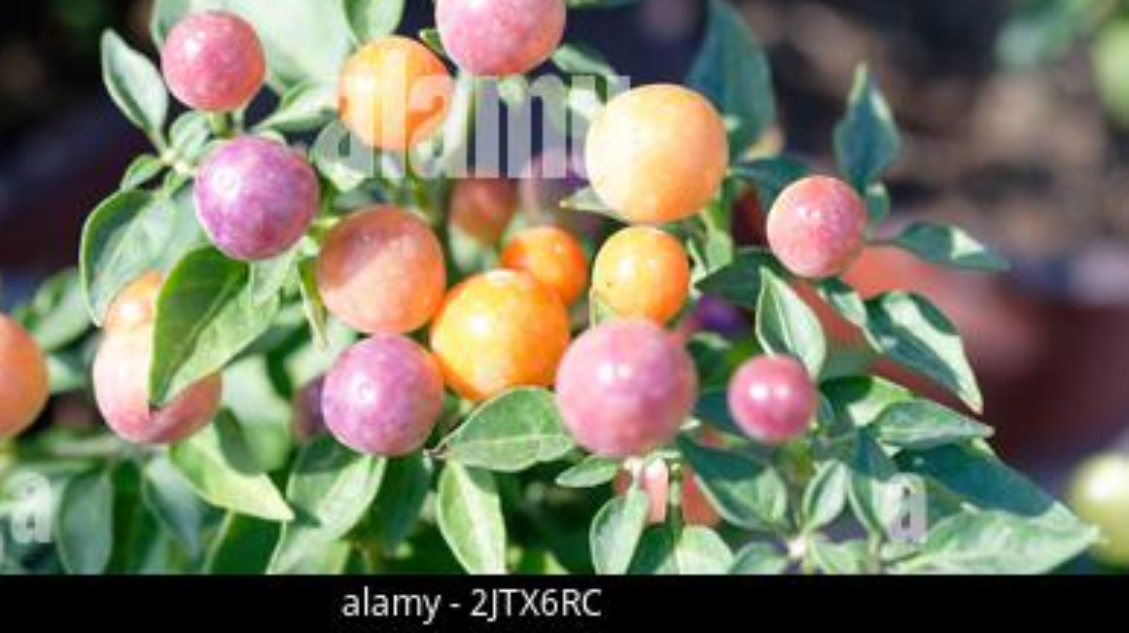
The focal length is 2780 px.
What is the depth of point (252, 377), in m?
0.392
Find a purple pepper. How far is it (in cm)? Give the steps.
Position in the image: (255, 196)
Endpoints: (211, 240), (299, 156)
Size in the image = sqrt((299 - 211)^2 + (240 - 156)^2) = 122 px
Actual size: about 1.3 cm
Depth = focal length * actual size / size in the image = 2780 * 1.3 / 122 = 29.6 cm
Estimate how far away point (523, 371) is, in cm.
31.2
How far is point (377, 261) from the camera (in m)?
0.311
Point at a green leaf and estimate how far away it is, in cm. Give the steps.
Position in the image: (999, 546)
Endpoints: (897, 564), (1095, 538)
Size in the image = sqrt((1095 - 897)^2 + (564 - 538)^2) = 200 px
Actual size: about 2.2 cm
Depth = focal length * actual size / size in the image = 2780 * 2.2 / 200 = 30.6 cm
